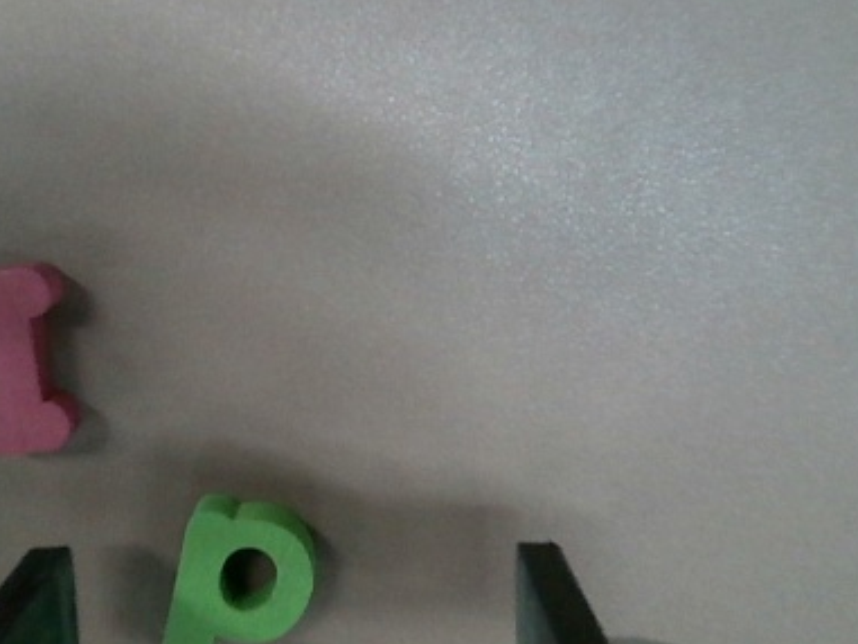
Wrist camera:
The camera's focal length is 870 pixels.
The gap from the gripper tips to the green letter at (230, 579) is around 1.2 centimeters.
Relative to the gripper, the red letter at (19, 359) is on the left.
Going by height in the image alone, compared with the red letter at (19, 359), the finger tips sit lower.
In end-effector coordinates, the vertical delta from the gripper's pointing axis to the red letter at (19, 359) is 4.3 centimeters up.
